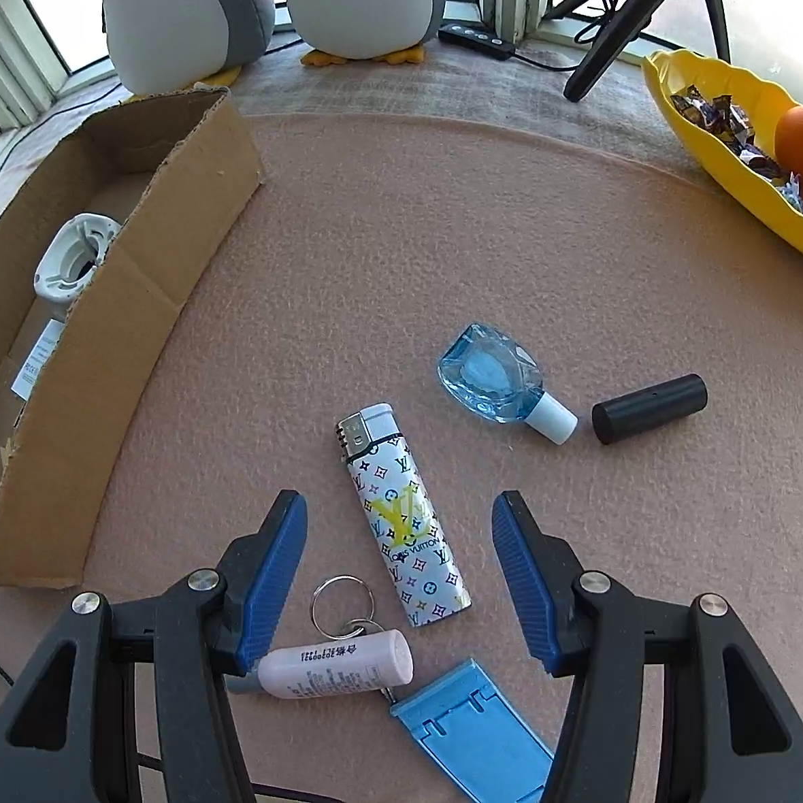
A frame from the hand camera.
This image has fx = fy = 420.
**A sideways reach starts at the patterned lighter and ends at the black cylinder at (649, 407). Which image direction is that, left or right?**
Right

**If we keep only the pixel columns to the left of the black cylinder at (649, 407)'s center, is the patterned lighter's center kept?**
Yes

